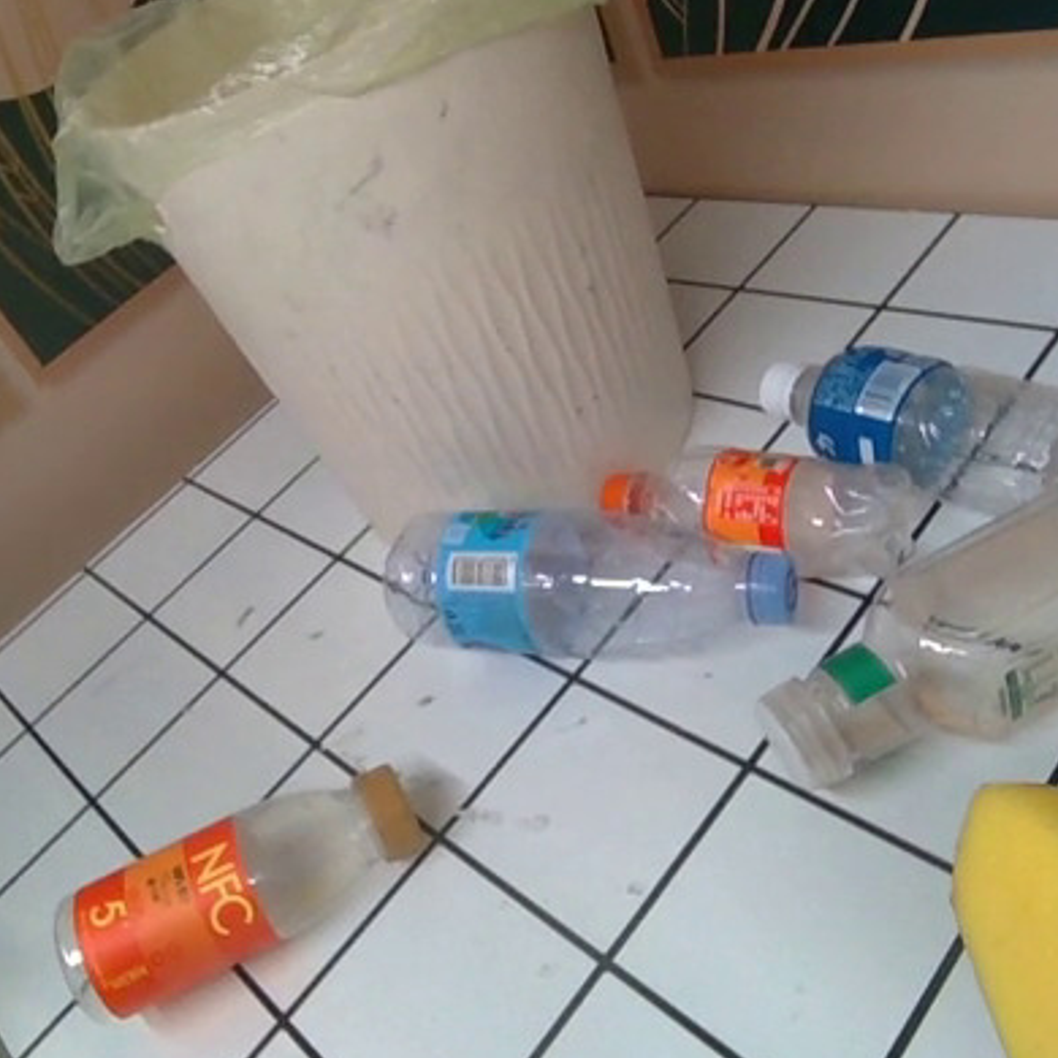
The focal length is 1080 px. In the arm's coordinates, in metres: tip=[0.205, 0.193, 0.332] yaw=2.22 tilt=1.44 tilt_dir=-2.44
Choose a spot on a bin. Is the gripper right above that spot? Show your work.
Bin: pixel (410, 253)
Spot straight below the gripper: below the picture
Gap right in the picture ≈ -0.045 m
Gap up in the picture ≈ 0.379 m
Picture right, in the arm's axes = (cos(yaw), sin(yaw)) = (cos(2.22), sin(2.22)) = (-0.605, 0.797)
Picture up, in the arm's axes = (-sin(yaw), cos(yaw)) = (-0.797, -0.605)
Move = gap right × picture right + gap up × picture up = -0.045 × (-0.605, 0.797) + 0.379 × (-0.797, -0.605) = (-0.275, -0.265) m
New position = tip + move = (0.205, 0.193) + (-0.275, -0.265) = (-0.070, -0.072) m
Length of the move = √((-0.275)² + (-0.265)²) = 0.382 m
Lined up (within 0.02 m)? 0.382 ≥ 0.02, so no
